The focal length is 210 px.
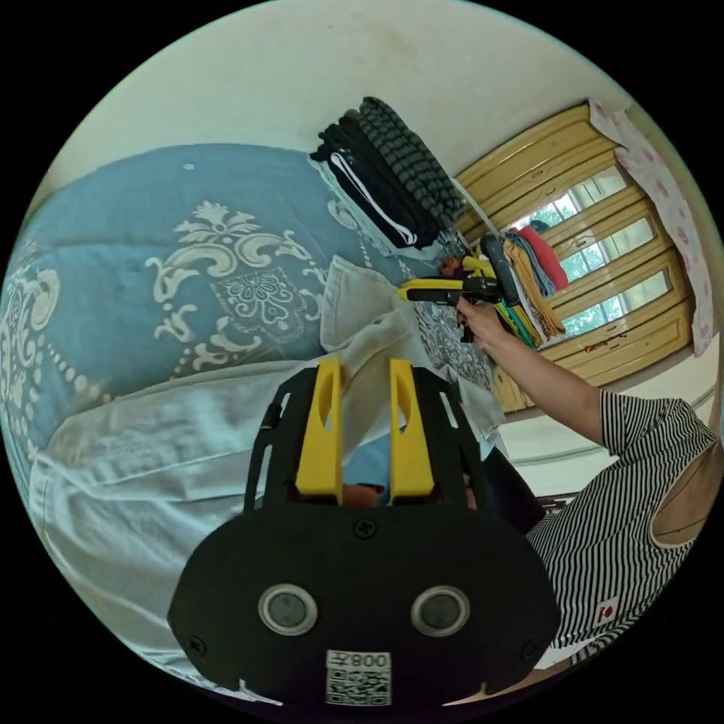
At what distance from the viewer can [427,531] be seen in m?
0.04

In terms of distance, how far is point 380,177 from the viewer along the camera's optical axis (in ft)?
1.14

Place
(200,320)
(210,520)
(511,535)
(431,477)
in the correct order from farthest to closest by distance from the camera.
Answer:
(200,320) → (210,520) → (431,477) → (511,535)

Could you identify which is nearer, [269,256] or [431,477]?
[431,477]

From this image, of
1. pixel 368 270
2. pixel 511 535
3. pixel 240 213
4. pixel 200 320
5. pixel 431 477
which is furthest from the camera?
pixel 368 270

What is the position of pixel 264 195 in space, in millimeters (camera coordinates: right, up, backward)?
(-183, 314, -282)

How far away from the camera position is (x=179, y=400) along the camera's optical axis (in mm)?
148

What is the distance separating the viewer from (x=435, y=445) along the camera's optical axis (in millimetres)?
74

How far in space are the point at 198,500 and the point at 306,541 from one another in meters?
0.17

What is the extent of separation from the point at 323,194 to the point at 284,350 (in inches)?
16.01

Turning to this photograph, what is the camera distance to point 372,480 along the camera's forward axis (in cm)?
25.5

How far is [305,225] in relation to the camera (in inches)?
12.77

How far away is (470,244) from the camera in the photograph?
1.03 metres

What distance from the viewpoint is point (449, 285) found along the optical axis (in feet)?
1.09

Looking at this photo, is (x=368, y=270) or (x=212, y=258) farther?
(x=368, y=270)

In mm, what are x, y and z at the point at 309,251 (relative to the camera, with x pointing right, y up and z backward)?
(-91, 194, -313)

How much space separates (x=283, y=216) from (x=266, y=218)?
36 millimetres

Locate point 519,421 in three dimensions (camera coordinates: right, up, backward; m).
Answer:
(1.312, -0.447, -1.483)

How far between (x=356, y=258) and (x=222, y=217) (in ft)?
0.82

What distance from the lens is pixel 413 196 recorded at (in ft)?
1.12

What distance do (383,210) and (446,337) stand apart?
0.33 meters

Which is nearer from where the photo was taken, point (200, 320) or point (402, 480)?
point (402, 480)

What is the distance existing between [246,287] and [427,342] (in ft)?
1.12
